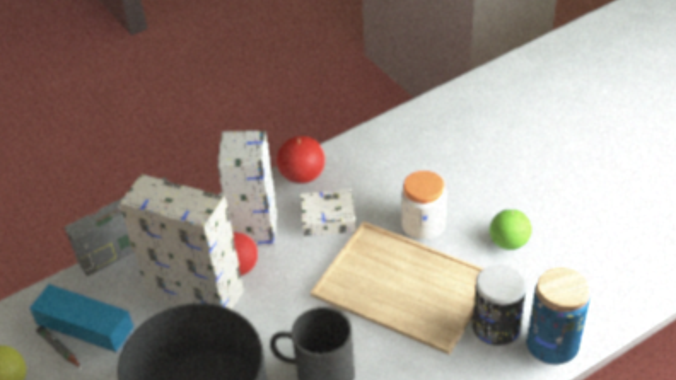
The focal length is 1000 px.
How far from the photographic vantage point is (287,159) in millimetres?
1687

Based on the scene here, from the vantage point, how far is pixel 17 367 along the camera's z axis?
1428 mm

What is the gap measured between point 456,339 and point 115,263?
1.880 feet

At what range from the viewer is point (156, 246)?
1.462 m

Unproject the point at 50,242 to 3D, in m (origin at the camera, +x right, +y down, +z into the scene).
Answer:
(-0.773, 0.143, 2.670)

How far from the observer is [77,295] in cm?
153.0

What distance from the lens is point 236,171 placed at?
59.64 inches

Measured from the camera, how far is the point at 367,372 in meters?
1.453

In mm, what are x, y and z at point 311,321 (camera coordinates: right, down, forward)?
(-38, 189, 1422)

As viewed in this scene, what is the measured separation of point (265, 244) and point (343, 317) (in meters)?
0.284

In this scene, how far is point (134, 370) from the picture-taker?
140.4cm

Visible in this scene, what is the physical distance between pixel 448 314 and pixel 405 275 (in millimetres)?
101

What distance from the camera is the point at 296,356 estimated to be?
139.0 centimetres

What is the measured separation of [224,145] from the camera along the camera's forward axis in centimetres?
153.7

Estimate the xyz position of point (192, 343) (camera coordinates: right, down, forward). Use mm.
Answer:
(-217, 229, 1472)

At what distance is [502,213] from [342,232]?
0.265 meters
